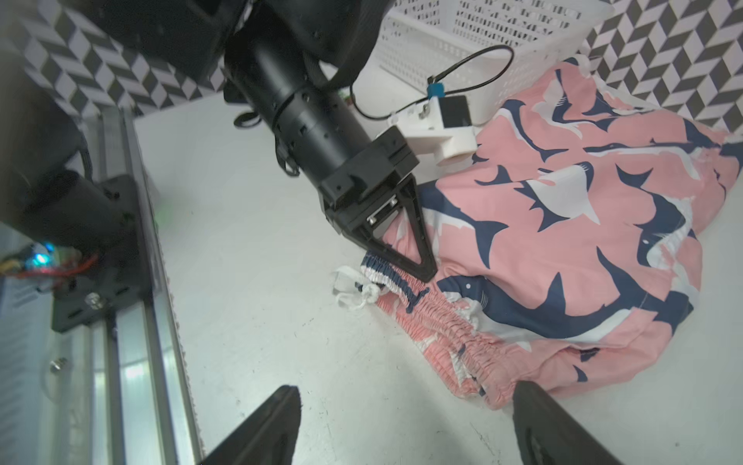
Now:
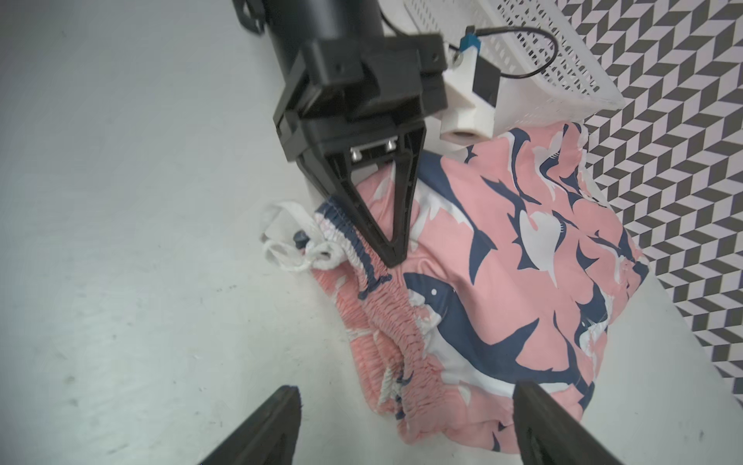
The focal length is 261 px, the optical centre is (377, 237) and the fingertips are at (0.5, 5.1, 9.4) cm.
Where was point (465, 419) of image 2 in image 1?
[535, 363]
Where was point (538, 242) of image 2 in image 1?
[561, 194]
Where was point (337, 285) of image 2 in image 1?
[394, 306]
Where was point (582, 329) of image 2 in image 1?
[646, 247]
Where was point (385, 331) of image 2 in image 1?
[433, 328]
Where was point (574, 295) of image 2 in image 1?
[628, 219]
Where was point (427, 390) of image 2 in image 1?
[487, 356]
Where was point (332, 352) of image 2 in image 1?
[405, 354]
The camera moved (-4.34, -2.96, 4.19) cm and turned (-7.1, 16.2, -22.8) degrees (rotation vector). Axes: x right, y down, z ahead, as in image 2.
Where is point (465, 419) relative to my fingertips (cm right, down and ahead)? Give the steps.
Match in image 1: (535, 363)
Lens distortion: small
Corrected for the turn = (535, 363) rotated by (7.1, -16.2, 22.8) degrees = (398, 347)
Parallax in y = 347 - 419 = -72 px
Pixels from centre = 347 - 237 = 110 px
Depth = (focal length * move down - pixels from centre * move ahead) / parallax = (261 * (-2.96) - 110 * 4.19) / (-72) = (-772.56 - 460.9) / (-72) = -1233.46 / (-72) = 17.1 cm
Right of the camera ≈ 5.8 cm
Down from the camera ≈ 11.1 cm
Offset = (right, down, depth) - fingertips = (5.8, 11.1, 17.1) - (0.5, 5.1, 9.4) = (5.3, 6.0, 7.7) cm
Between the fingers? no
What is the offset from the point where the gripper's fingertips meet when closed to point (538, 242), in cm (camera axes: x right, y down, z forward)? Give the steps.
Match in image 1: (561, 194)
Lens distortion: small
Corrected for the turn = (561, 194) rotated by (7.1, -16.2, 22.8) degrees = (477, 222)
Parallax in x = 477 - 538 = -61 px
Pixels from centre = 477 - 377 = 100 px
Depth = (focal length * move right - pixels from centre * move ahead) / parallax = (261 * (-4.34) - 100 * 4.19) / (-61) = (-1132.74 - 419) / (-61) = -1551.74 / (-61) = 25.4 cm
Right of the camera = (x - centre x) * depth / focal length = (538 - 377) * 25.4 / 261 = 15.7 cm
Down from the camera = (y - centre y) * depth / focal length = (242 - 237) * 25.4 / 261 = 0.5 cm
Offset = (right, down, depth) - fingertips = (15.7, 0.5, 25.4) - (0.5, 5.1, 9.4) = (15.2, -4.6, 16.0) cm
Between the fingers? no
